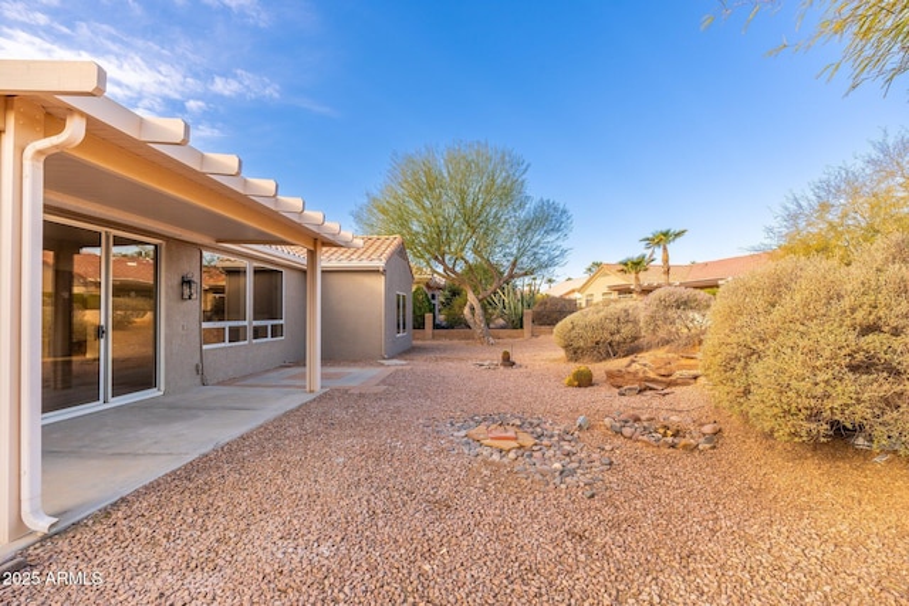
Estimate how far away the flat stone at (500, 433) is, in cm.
514.3
